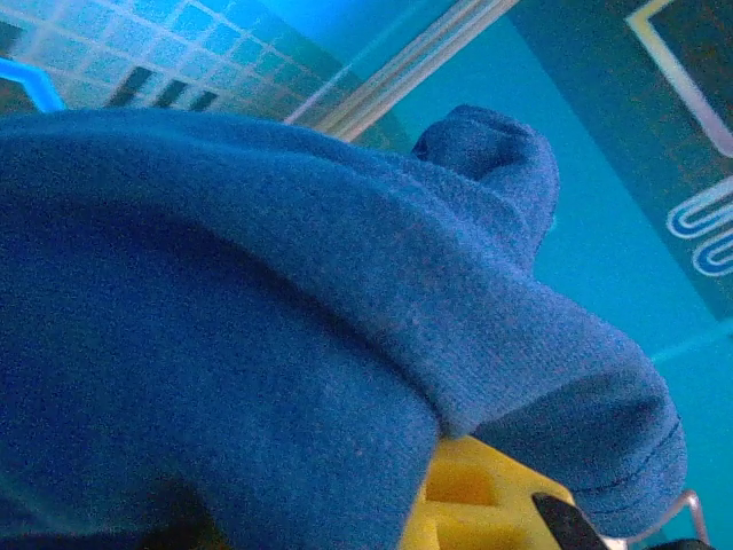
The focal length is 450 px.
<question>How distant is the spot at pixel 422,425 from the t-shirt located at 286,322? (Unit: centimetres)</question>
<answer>2.3 cm</answer>
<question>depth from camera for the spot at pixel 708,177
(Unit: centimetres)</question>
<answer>51.6 cm</answer>
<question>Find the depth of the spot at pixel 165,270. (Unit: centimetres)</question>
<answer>6.1 cm</answer>
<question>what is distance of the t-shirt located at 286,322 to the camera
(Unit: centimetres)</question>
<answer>5.9 cm</answer>
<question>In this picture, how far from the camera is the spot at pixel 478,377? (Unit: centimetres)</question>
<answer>6.6 cm</answer>
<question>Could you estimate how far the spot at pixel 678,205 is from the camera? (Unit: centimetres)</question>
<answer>53.2 cm</answer>
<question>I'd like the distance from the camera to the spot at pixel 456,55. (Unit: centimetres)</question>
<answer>59.5 cm</answer>
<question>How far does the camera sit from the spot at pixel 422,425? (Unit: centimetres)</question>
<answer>6.1 cm</answer>
